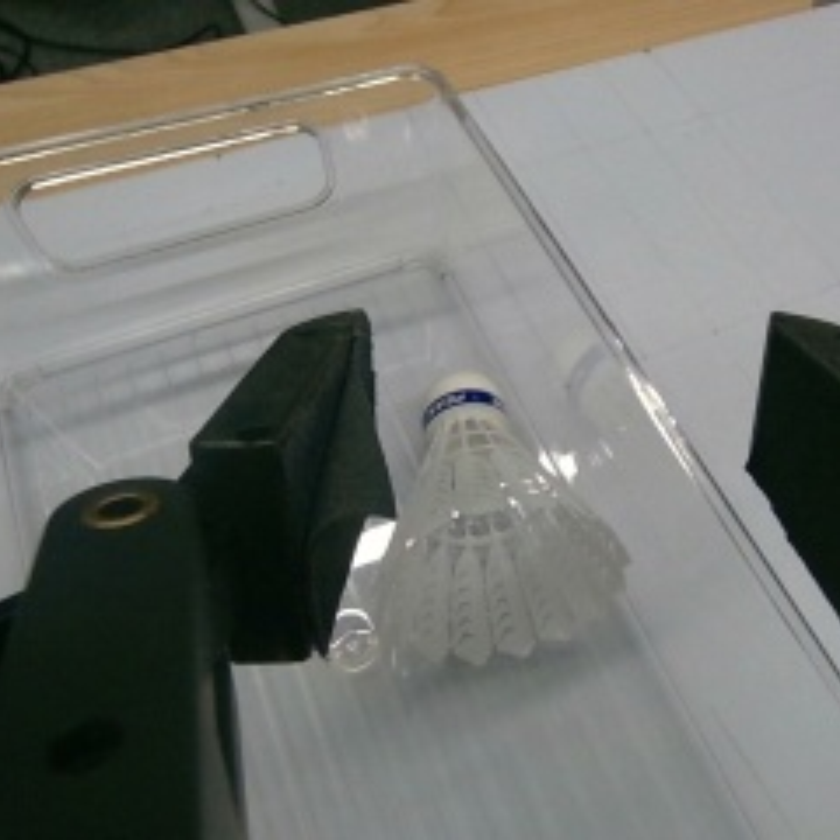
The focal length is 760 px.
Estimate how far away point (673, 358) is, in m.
0.266
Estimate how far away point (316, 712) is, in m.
0.199
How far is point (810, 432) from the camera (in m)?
0.099
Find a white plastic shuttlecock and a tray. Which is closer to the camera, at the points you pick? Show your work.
White plastic shuttlecock: pixel (505, 561), depth: about 21.5 cm
Tray: pixel (61, 281), depth: about 26.0 cm
Depths: 21.5 < 26.0
Closer to the camera: white plastic shuttlecock
